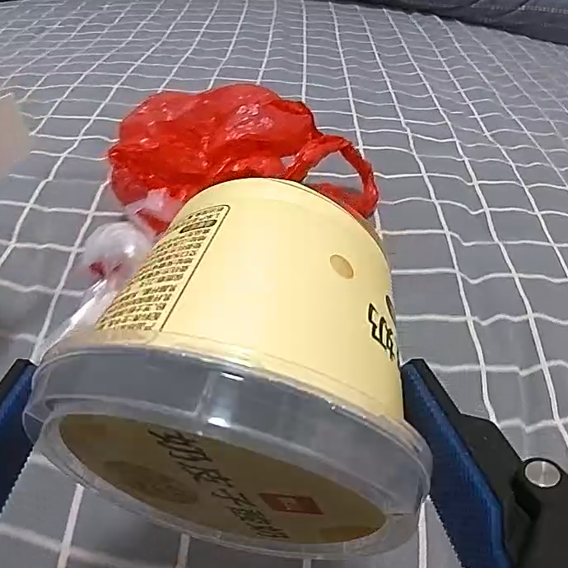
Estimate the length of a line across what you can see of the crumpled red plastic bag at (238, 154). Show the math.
Real size: about 16.3 cm
Edge pixels: (108, 165), (354, 146)
Size in pixels = sqrt((354 - 108)^2 + (165 - 146)^2) = 247 px
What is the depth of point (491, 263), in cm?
30.9
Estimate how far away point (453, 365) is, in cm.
24.8
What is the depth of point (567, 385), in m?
0.233
